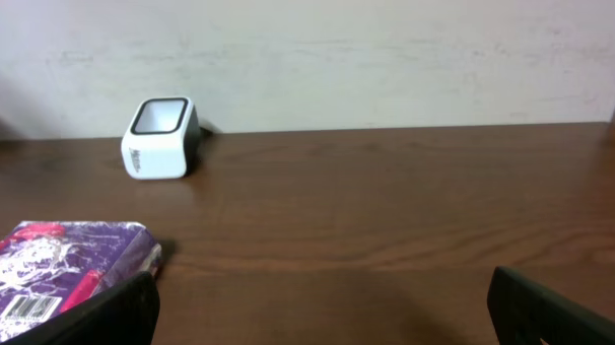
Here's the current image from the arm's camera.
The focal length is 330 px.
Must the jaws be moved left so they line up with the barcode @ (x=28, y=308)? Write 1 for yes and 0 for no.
1
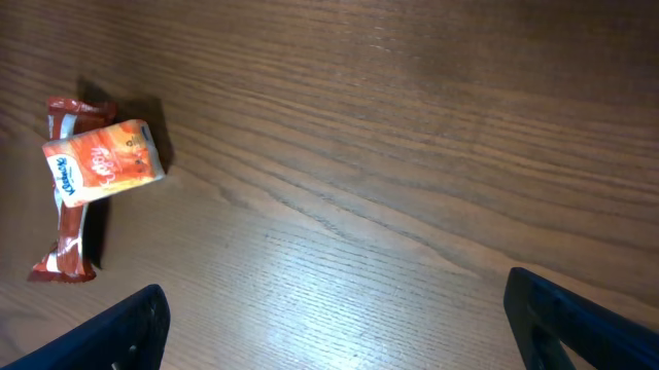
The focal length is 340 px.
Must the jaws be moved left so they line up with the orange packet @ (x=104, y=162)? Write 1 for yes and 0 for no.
1
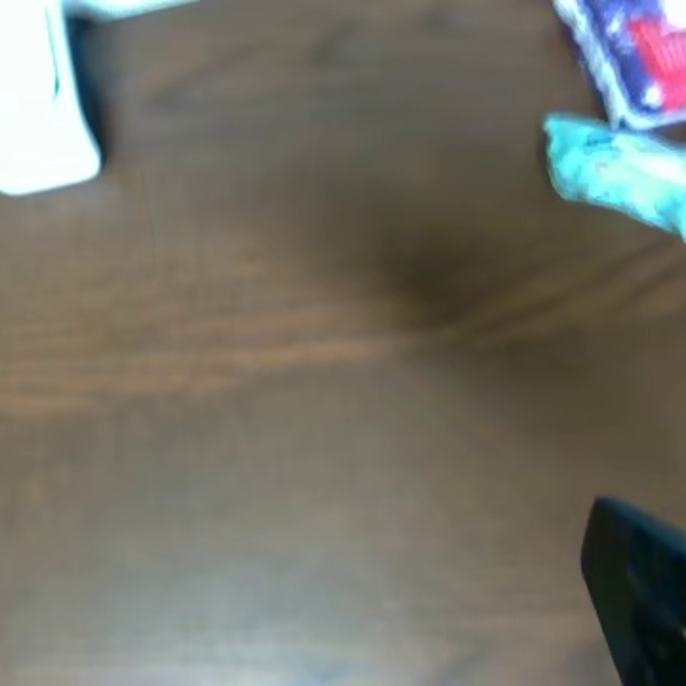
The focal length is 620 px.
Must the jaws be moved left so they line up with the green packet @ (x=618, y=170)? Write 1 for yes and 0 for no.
0
